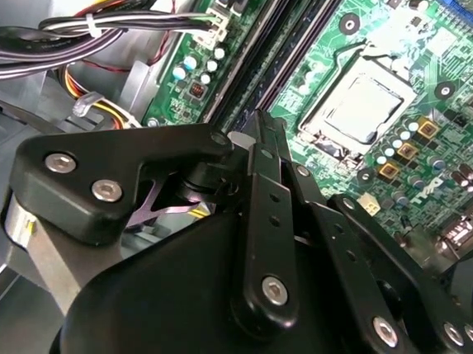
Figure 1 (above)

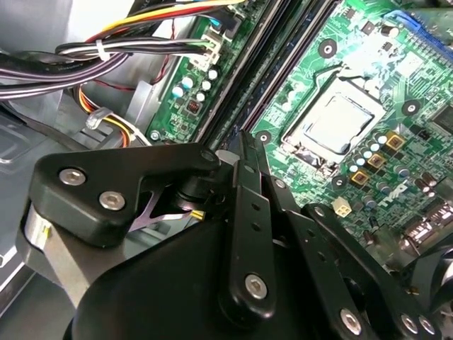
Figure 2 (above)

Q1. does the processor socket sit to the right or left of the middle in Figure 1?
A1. Right

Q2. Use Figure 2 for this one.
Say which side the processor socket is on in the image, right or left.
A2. Right

